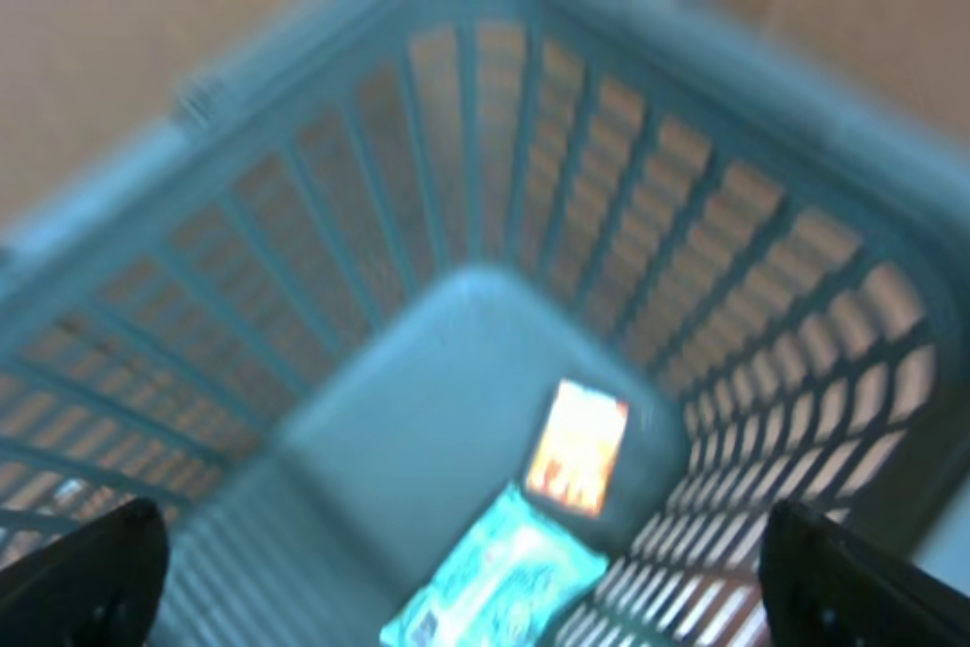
Are my fingertips within 20 centimeters of the teal packet? (Y/N)
N.
